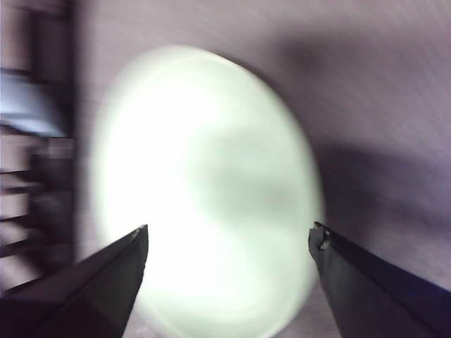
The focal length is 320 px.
How far forward along the approach axis does the plate at <205, 191> sit relative to the gripper's fingertips (centimetres)? Answer: 10.0
how far to the rack at <35, 177> from the fingertips
Report lengths in centimetres. Answer: 33.2
is the gripper right of the plate at <205, 191> Answer: Yes
